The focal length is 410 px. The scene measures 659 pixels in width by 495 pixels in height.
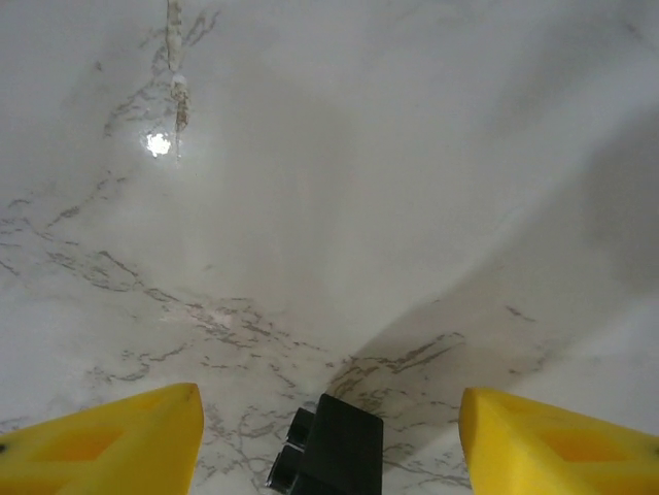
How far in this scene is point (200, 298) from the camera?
115 millimetres

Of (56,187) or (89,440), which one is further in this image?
(56,187)

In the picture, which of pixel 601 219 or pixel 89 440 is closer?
pixel 89 440

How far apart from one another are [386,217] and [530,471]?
0.06 metres

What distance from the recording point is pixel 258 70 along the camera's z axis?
0.10m

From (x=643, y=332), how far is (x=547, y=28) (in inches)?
3.02

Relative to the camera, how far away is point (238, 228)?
0.11m

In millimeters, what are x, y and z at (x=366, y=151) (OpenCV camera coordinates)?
(9, -25, 101)

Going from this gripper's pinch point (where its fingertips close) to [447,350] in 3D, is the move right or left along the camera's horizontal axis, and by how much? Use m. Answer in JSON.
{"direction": "right", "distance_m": 0.031}

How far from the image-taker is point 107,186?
0.11 m

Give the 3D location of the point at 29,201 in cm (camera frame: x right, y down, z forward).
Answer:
(-8.7, -1.4, 11.6)

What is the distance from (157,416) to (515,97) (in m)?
0.10

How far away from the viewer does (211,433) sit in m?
0.12

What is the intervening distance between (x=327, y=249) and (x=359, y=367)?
0.112ft

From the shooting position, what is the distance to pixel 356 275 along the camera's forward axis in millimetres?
107

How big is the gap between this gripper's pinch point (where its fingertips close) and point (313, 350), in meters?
0.02

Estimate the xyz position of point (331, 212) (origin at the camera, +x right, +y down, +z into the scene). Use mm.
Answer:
(0, -10, 105)

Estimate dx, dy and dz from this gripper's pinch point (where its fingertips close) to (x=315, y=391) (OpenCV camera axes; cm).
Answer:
(-0.4, 0.4, 2.2)

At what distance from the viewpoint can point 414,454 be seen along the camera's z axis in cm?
11.5

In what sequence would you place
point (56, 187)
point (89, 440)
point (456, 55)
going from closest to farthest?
point (89, 440) < point (456, 55) < point (56, 187)

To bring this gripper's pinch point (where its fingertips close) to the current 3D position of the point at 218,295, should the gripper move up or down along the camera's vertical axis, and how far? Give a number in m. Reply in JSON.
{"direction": "up", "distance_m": 0.024}

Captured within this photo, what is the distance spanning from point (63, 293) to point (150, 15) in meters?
0.08

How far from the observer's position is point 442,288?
0.343ft

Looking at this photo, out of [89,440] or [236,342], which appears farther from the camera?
[236,342]

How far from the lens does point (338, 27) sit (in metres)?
0.10

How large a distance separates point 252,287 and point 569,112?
89mm

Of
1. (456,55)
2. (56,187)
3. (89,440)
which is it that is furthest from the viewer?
(56,187)
